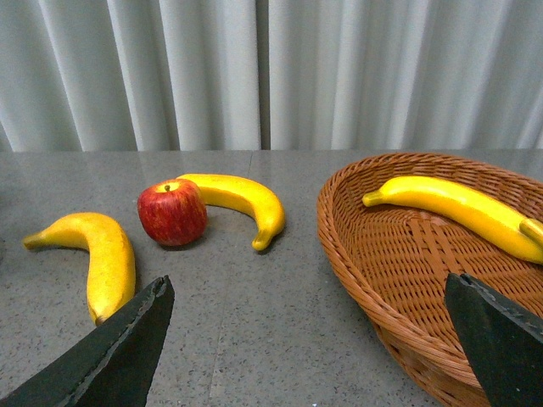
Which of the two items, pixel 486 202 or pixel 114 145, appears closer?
pixel 486 202

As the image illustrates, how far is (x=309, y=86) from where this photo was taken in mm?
621

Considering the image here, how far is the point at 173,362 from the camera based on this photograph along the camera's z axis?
255mm

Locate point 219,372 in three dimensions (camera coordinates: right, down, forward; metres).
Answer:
(-0.039, 0.122, 0.248)

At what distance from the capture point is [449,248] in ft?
1.17

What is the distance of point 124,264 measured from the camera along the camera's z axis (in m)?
0.30

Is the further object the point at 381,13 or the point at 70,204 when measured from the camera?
the point at 381,13

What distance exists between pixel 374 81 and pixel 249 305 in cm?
49.7

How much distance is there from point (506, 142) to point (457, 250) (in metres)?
0.45

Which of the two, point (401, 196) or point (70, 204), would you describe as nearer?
point (401, 196)

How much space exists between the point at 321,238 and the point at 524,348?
0.21m

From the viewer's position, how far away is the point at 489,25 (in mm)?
553

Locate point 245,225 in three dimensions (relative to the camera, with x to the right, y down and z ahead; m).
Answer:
(-0.032, 0.022, 0.417)

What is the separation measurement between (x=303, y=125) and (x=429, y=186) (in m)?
0.32

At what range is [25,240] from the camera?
0.37 metres

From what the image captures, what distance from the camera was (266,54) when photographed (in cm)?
58.5

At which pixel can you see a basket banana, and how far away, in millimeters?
(459,209), 376 millimeters

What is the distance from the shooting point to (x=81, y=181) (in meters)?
0.53
